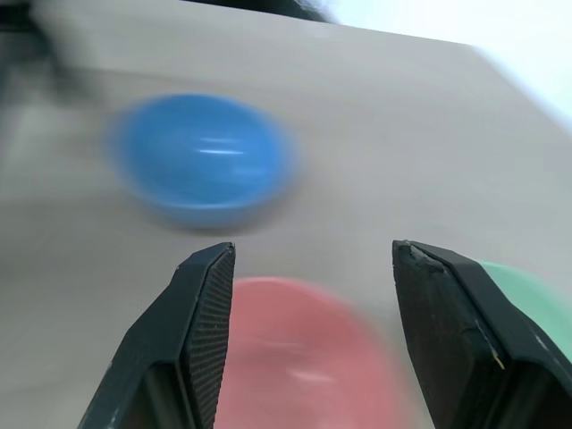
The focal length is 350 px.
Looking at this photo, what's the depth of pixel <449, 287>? 7.0 cm
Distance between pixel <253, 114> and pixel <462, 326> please 28.8 cm
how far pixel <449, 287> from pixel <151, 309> 5.8 cm
